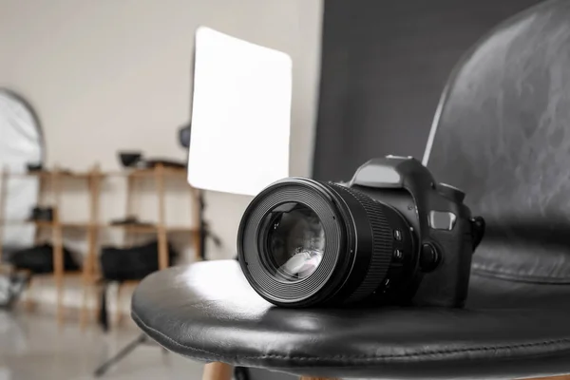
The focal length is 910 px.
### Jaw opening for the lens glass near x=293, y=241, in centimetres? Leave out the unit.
5.3

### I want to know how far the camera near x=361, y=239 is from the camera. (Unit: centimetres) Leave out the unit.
56.9

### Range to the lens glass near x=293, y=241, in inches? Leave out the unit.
24.2

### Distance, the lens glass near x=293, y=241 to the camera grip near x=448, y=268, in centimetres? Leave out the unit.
12.4

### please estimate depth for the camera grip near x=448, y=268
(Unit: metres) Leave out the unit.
0.659

